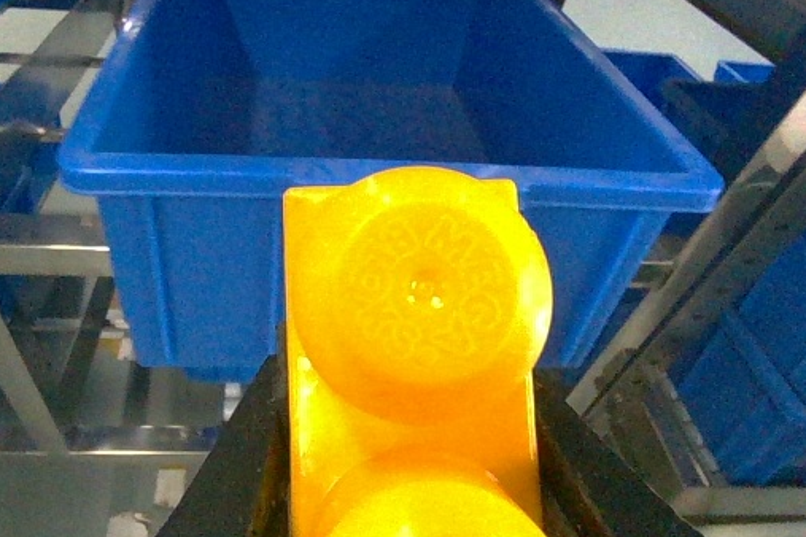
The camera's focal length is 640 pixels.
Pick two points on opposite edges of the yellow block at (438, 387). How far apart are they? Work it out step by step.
Actual size ≈ 2.9 cm
Endpoints: (288, 392), (531, 384)
Size in the image = sqrt((531 - 288)^2 + (392 - 384)^2) = 243 px
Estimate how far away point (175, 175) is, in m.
0.32
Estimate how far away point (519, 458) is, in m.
0.07
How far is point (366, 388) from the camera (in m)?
0.07
